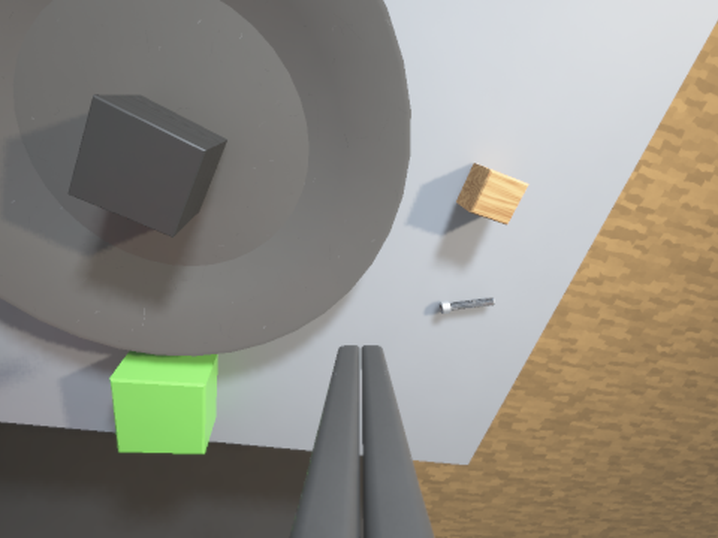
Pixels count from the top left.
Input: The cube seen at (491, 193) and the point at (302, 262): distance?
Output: About 11.9 centimetres, straight-line.
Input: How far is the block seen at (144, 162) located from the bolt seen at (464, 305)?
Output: approx 21.0 centimetres
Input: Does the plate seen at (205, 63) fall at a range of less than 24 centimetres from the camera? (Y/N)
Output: Y.
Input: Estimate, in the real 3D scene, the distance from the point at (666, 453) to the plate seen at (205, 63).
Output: They're about 257.3 centimetres apart.
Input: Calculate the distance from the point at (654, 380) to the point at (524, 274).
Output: Straight line: 187.0 centimetres.
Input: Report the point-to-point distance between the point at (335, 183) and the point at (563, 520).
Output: Estimated: 258.0 centimetres.
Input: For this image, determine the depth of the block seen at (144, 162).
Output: It's about 16.0 centimetres away.
